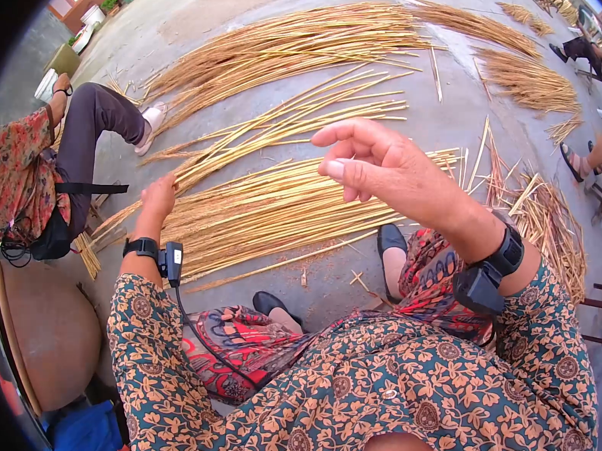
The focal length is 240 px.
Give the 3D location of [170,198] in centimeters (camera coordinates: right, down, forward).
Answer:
(-25.7, -5.5, 41.3)

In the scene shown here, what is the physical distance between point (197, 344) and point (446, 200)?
0.334 metres

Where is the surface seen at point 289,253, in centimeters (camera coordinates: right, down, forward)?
(-3.3, 8.3, 69.4)

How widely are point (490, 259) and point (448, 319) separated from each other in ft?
0.562

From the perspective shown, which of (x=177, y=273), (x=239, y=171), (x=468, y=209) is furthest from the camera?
(x=239, y=171)

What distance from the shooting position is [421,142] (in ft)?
2.184

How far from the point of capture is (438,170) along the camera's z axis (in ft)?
0.505

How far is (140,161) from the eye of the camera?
0.772 meters

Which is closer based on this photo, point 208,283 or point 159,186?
point 159,186

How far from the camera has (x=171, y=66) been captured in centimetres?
80.3

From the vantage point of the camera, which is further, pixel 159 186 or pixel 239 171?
pixel 239 171

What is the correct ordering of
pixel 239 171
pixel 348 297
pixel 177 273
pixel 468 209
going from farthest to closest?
pixel 239 171
pixel 348 297
pixel 177 273
pixel 468 209

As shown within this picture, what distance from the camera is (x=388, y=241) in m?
0.629

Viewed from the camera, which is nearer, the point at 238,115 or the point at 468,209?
the point at 468,209

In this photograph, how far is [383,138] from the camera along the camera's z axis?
0.167 metres

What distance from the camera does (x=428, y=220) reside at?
0.538ft

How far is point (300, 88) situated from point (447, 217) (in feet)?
2.528

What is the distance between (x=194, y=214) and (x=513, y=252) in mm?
750

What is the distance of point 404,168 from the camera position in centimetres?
16.1

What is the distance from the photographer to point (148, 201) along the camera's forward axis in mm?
370

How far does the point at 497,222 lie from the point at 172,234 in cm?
78.5

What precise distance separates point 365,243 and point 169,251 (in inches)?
20.44

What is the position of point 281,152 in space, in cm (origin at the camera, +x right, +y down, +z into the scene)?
(-6.3, -23.0, 71.6)
